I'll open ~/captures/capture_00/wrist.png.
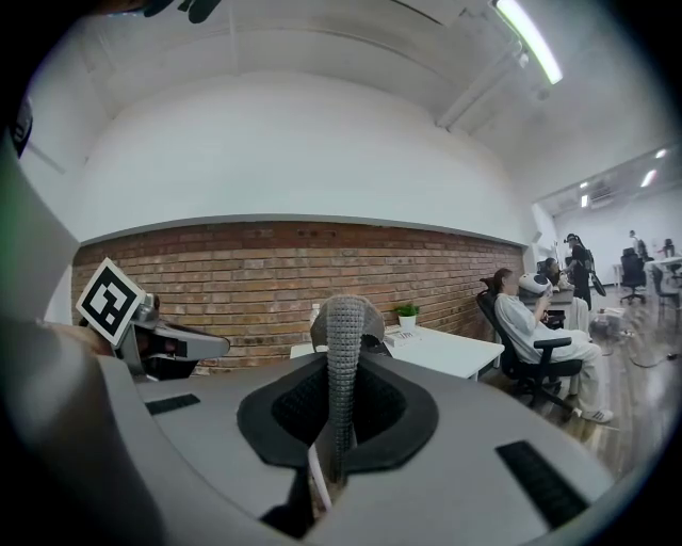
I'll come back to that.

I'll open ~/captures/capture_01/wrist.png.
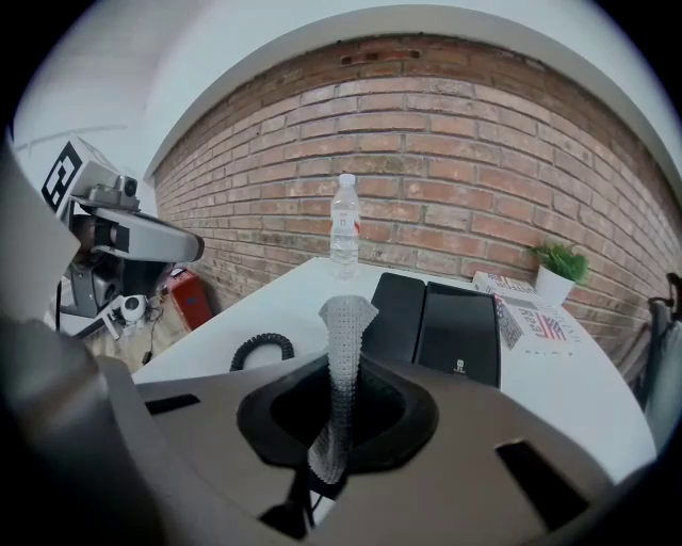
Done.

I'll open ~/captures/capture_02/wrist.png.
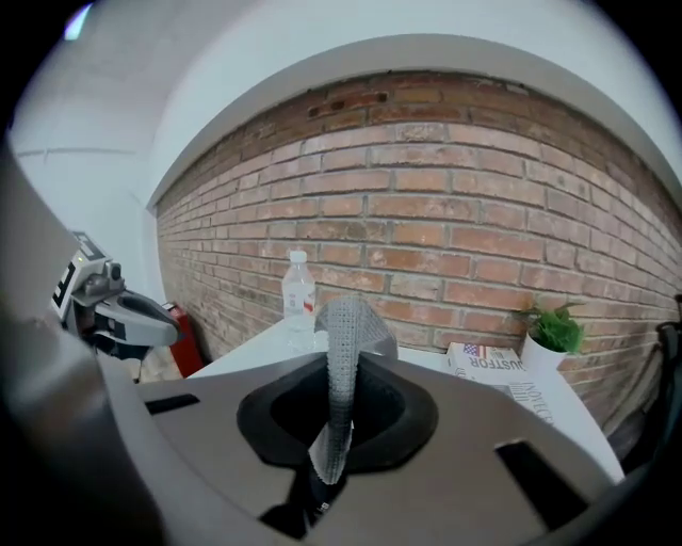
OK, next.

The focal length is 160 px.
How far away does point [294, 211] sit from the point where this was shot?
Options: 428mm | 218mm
428mm
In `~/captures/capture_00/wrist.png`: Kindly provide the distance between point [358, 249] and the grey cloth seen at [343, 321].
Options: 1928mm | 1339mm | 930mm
930mm
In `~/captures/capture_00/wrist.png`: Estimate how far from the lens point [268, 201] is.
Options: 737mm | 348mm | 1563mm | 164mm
737mm
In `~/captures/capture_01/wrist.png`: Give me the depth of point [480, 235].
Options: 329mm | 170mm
329mm
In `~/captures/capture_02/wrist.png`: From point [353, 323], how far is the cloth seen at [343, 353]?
16mm.
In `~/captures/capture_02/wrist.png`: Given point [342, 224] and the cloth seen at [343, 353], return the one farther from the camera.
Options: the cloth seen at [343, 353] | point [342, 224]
point [342, 224]
